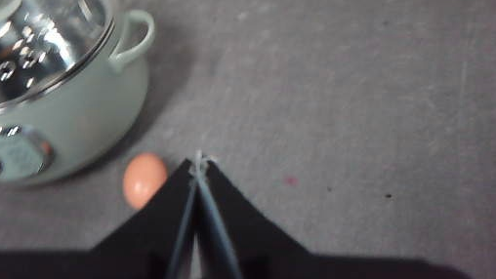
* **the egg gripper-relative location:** left 5.3 centimetres; down 16.3 centimetres; forward 24.4 centimetres
